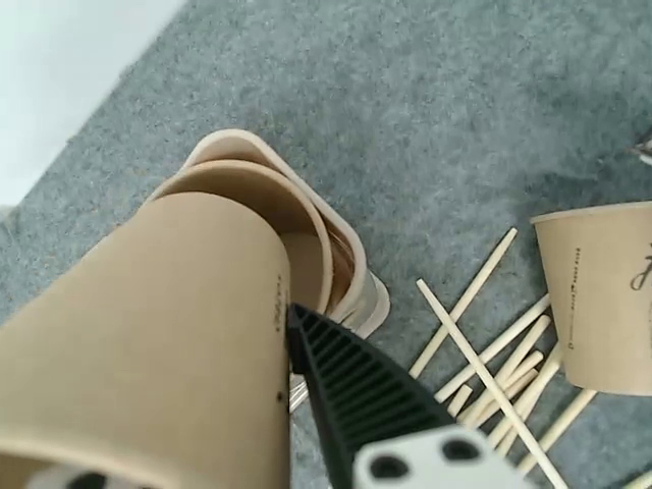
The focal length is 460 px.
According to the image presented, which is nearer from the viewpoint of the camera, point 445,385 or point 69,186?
point 445,385

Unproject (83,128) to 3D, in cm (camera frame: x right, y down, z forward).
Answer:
(-19.4, -9.4, 37.2)

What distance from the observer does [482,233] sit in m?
0.297

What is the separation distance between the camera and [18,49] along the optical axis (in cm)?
31.4

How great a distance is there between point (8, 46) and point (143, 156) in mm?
109

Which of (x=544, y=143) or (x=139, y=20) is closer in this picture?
(x=544, y=143)

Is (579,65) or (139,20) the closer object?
(579,65)

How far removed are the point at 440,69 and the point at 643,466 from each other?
0.277 metres

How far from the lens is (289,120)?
336mm

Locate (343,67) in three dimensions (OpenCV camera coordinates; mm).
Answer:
(14, -130, 336)

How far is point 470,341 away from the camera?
292 mm

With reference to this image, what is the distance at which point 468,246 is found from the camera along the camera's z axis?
0.297m

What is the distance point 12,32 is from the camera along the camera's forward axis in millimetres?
303

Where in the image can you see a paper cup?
(154, 337)

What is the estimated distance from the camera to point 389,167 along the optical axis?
31.5 centimetres

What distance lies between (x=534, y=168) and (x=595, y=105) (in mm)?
56

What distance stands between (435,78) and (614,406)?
237 millimetres

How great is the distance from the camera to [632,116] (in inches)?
11.51
